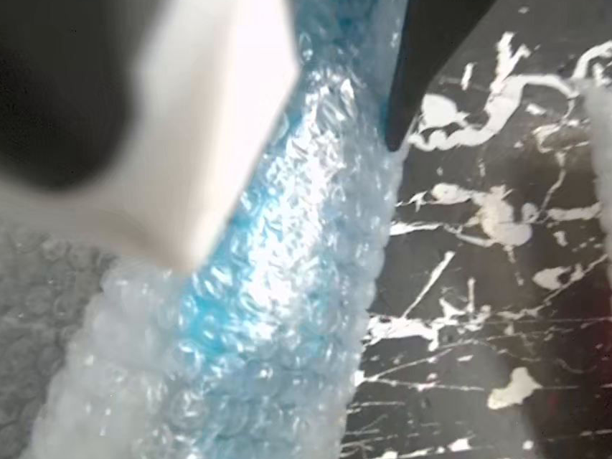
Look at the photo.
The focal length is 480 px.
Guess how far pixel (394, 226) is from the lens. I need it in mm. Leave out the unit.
185
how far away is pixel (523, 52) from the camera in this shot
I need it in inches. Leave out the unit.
7.6
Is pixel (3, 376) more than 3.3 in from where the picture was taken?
Yes.
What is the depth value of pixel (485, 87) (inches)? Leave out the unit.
7.6
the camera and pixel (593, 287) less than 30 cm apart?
Yes.
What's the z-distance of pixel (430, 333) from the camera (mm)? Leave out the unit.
176
